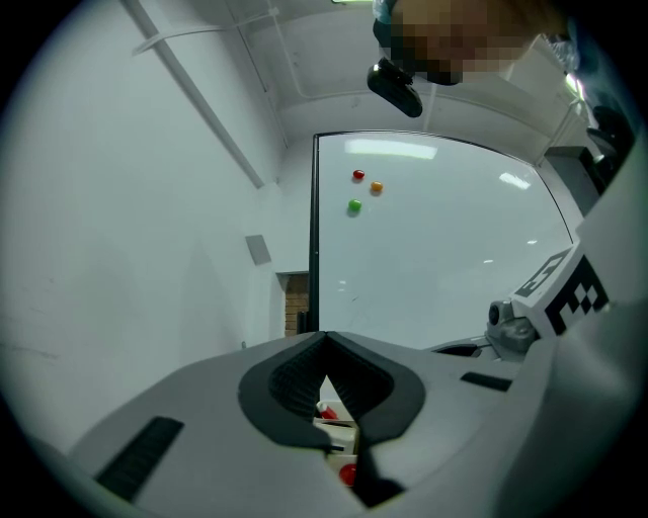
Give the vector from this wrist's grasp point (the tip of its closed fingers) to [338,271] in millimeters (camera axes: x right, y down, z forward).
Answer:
(19, -30, 176)

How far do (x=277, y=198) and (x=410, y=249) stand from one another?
116.6 cm

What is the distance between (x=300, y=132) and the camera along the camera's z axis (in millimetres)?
1489

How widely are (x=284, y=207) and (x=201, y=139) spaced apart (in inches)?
30.69

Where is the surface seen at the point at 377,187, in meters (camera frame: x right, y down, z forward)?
(0.124, -0.169, 0.331)

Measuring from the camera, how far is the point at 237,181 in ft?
2.931

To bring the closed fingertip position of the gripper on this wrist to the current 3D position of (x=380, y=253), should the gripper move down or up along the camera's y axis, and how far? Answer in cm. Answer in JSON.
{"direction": "up", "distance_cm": 6.4}

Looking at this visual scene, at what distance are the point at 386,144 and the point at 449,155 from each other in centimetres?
21.6

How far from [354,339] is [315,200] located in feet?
1.045

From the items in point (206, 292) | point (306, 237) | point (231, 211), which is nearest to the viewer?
point (206, 292)

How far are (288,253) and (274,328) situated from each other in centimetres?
54.6

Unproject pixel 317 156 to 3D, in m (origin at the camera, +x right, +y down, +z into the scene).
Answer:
(-0.021, -0.306, 0.402)

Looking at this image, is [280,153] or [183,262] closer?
[183,262]

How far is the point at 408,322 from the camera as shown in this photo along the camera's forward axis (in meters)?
0.241

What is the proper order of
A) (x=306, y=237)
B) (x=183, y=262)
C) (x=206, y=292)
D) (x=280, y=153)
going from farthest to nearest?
(x=280, y=153)
(x=306, y=237)
(x=206, y=292)
(x=183, y=262)

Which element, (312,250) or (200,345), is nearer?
(312,250)

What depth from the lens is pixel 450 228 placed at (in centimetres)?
28.3

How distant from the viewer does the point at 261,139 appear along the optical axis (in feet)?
3.500

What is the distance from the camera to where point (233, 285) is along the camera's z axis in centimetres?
82.2

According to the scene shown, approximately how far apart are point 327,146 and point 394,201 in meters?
0.286

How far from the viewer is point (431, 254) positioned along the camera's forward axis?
27.2 cm

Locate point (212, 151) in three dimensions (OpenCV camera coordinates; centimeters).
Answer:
(-65.0, -62.6, 65.4)

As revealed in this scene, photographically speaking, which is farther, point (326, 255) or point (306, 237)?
point (306, 237)

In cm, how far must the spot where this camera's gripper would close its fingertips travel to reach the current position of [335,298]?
16.3

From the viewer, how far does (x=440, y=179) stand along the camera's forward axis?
1.073 feet

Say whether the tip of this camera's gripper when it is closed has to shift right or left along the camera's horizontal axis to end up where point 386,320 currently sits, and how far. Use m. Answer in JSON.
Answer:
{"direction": "right", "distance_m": 0.101}

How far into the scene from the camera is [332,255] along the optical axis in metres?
0.298
